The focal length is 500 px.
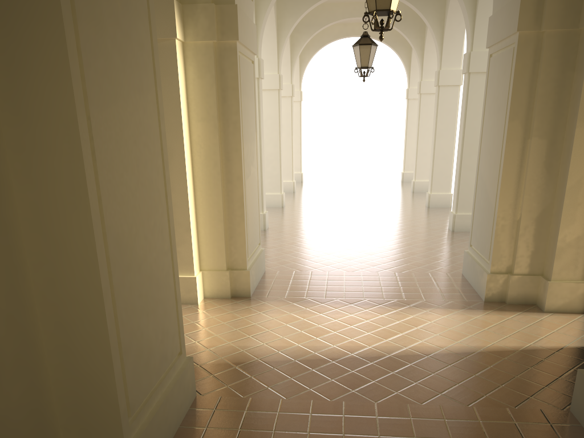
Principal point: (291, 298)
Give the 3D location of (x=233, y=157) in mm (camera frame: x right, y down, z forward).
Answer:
(-834, -2019, 7122)

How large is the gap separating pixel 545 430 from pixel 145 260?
3.60 metres

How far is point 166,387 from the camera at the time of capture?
166 inches

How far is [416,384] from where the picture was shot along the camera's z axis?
5.07m

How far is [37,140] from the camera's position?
2.79 metres

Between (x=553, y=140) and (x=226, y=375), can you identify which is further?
(x=553, y=140)

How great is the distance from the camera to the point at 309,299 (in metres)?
7.58

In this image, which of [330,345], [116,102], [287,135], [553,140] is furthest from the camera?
[287,135]

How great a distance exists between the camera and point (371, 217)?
14.3 metres

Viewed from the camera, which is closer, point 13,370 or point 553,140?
point 13,370

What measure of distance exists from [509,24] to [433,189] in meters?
9.28

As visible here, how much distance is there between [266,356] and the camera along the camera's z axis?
18.8ft

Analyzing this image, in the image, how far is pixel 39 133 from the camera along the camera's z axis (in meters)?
2.78

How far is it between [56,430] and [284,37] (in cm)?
1430

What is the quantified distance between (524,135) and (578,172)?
84 cm

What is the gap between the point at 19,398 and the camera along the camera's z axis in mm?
2983

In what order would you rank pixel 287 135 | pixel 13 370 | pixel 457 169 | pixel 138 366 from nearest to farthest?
1. pixel 13 370
2. pixel 138 366
3. pixel 457 169
4. pixel 287 135

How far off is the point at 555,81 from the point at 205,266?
533 cm

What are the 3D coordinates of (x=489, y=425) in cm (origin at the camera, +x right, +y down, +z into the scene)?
(172, 111, 435)

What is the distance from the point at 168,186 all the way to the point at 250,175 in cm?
378

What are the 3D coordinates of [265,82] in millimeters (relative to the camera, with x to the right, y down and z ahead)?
(-803, -6549, 15123)

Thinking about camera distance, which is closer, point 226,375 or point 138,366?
point 138,366

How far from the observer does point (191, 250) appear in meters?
7.22
